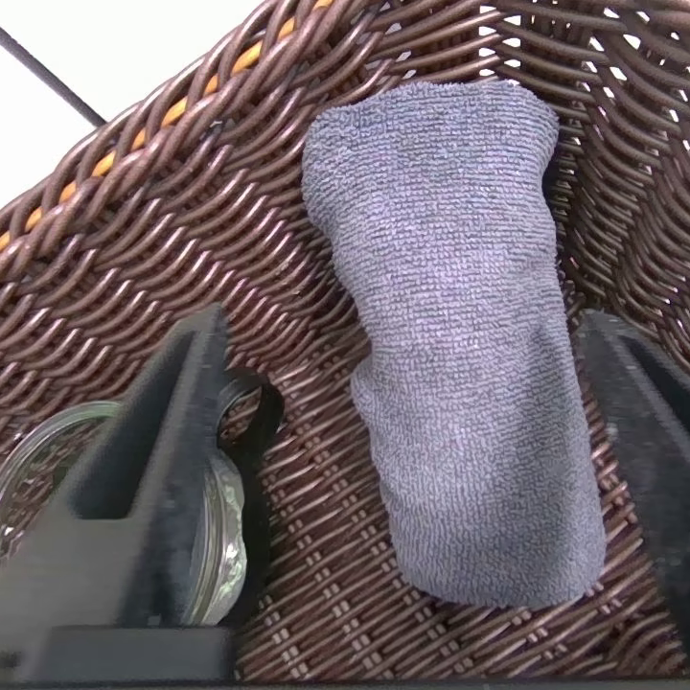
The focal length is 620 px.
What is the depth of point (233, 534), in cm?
16.2
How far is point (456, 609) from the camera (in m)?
0.182
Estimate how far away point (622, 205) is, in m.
0.158
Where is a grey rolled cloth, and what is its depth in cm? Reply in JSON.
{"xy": [459, 356], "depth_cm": 13.8}
